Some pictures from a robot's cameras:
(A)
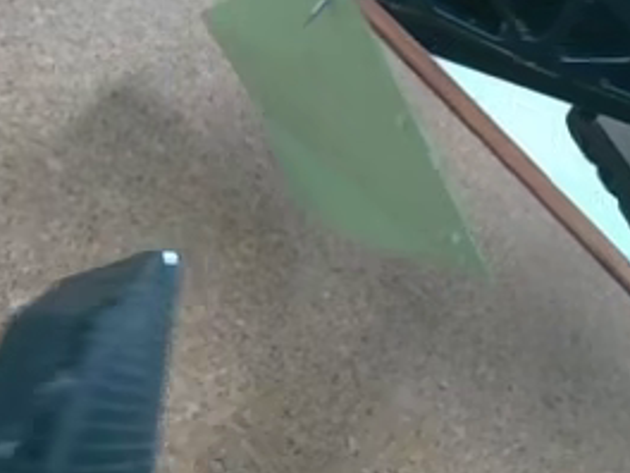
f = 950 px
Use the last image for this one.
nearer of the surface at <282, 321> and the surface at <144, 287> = The surface at <144, 287>
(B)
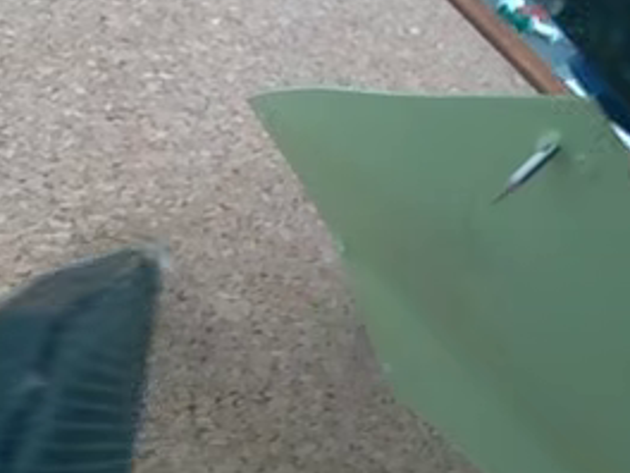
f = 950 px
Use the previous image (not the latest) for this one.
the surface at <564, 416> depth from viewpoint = 0.24 metres
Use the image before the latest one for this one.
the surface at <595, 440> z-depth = 0.24 metres
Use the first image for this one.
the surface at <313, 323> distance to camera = 0.20 metres
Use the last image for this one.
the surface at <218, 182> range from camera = 0.18 metres
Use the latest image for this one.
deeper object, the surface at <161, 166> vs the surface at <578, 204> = The surface at <161, 166>
